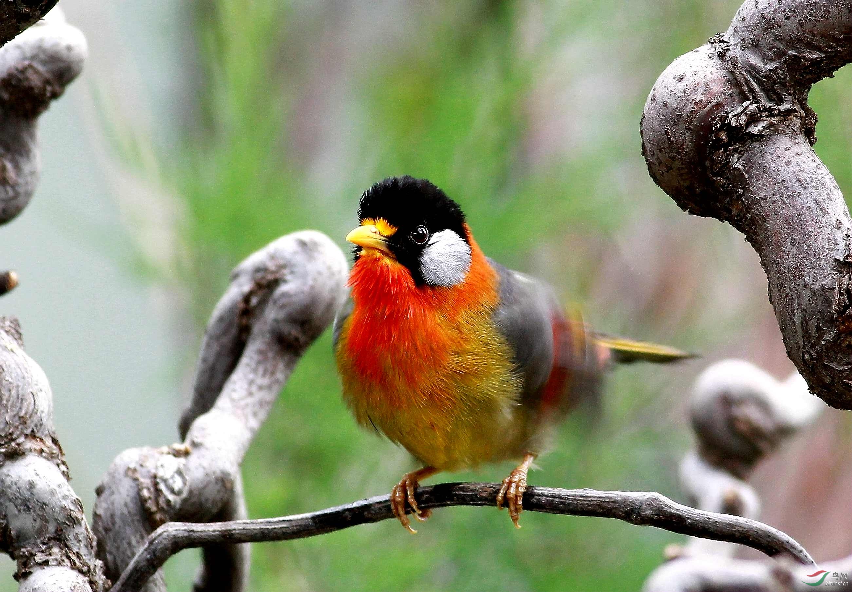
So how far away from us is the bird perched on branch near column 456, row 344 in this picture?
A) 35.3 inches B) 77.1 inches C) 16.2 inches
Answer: C
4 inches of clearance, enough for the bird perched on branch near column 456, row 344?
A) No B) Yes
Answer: B
